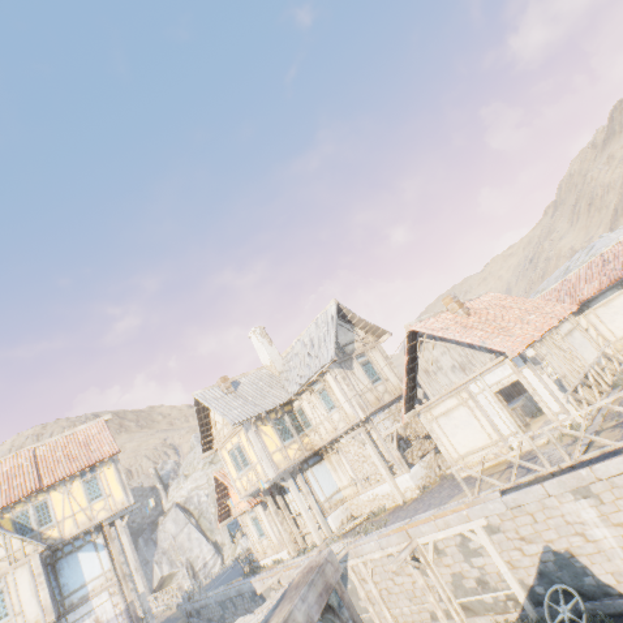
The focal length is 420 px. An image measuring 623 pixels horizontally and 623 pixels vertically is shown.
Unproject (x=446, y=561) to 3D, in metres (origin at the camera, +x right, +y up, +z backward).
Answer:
(4.52, -8.25, -14.85)

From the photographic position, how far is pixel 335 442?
22.8m

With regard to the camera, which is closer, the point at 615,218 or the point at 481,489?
the point at 481,489

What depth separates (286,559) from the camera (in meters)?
23.5

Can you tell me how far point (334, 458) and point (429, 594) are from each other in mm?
8737

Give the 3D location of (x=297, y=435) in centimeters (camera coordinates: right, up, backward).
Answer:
(-74, -665, -2351)

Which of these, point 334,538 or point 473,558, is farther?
point 334,538

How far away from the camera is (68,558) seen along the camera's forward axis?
923 inches

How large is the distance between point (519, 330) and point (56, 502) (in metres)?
25.1

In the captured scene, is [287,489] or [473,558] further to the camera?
[287,489]

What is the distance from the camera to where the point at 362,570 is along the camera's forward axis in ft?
58.5

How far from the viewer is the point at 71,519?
23.8 metres

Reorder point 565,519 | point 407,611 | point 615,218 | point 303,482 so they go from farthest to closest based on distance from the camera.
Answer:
1. point 615,218
2. point 303,482
3. point 407,611
4. point 565,519

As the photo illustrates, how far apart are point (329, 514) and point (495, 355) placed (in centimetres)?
1276

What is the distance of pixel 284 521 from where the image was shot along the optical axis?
86.3 ft

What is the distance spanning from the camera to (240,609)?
26.8 metres

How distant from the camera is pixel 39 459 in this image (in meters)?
25.5

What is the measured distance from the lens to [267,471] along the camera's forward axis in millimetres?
21719

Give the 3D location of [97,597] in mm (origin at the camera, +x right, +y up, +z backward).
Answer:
(-11071, -14611, -23171)

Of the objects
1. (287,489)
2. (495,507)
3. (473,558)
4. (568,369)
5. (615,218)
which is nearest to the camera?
(495,507)

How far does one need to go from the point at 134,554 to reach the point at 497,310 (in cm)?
5484

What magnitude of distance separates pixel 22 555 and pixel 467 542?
846 inches

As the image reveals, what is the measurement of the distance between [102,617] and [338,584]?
1019 inches
